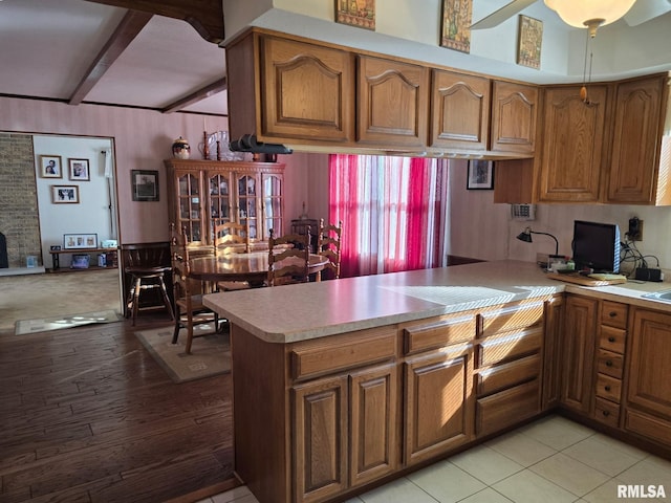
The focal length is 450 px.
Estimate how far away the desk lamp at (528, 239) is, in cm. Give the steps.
Opposite edges: (516, 236), (559, 255)
Physical size: about 33.8 cm
Size in pixels = sqrt((559 - 516)^2 + (255 - 236)^2) = 47 px
Distance from the camera = focal length * physical size / size in pixels = 450 * 33.8 / 47 = 323.6 cm
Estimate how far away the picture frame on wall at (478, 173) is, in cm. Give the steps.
Opposite edges: (480, 159), (480, 190)
Physical size: about 24.5 cm
Size in pixels = 190 - 159 = 31 px
Distance from the camera = focal length * physical size / size in pixels = 450 * 24.5 / 31 = 355.6 cm
